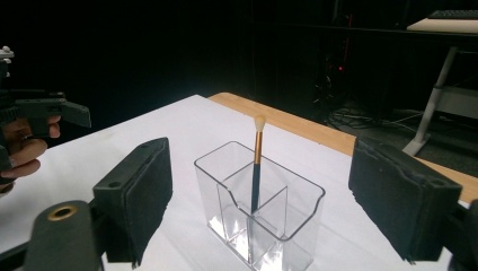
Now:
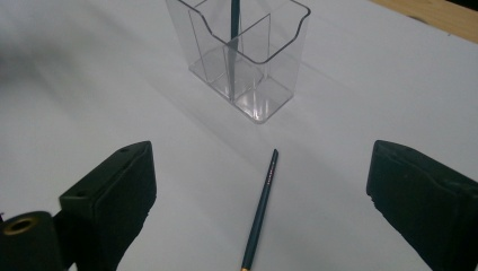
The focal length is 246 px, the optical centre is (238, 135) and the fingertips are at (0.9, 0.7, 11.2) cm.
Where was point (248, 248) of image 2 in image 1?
out of view
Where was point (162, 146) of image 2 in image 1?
out of view
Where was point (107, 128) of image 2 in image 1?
out of view
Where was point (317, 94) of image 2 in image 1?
[337, 257]
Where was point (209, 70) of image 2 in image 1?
[227, 228]
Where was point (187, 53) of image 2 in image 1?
[208, 209]
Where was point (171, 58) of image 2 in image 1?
[191, 211]
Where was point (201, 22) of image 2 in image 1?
[228, 195]
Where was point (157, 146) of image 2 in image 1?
out of view
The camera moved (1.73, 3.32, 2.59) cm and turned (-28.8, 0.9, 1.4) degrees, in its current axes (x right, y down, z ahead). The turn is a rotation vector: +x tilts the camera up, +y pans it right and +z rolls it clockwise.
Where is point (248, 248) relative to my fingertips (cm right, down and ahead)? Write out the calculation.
Same point in image 1: out of view, so can't triangulate
Depth by eye ~ 20.1 cm
Right of the camera = (x - centre x) * depth / focal length = (248 - 238) * 20.1 / 246 = 0.8 cm
Down from the camera = (y - centre y) * depth / focal length = (248 - 135) * 20.1 / 246 = 9.2 cm
Offset = (right, down, depth) - fingertips = (0.8, 9.2, 20.1) - (0.9, 0.7, 11.2) = (-0.1, 8.5, 8.9) cm
If I closed now, would that point be between the fingertips? no
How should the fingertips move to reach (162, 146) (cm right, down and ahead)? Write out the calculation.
Same point in image 1: out of view, so can't triangulate
Depth by eye ~ 25.8 cm
Right of the camera = (x - centre x) * depth / focal length = (162 - 238) * 25.8 / 246 = -8.0 cm
Down from the camera = (y - centre y) * depth / focal length = (146 - 135) * 25.8 / 246 = 1.2 cm
Offset = (right, down, depth) - fingertips = (-8.0, 1.2, 25.8) - (0.9, 0.7, 11.2) = (-8.9, 0.5, 14.6) cm
If I closed now, would that point be between the fingertips? no
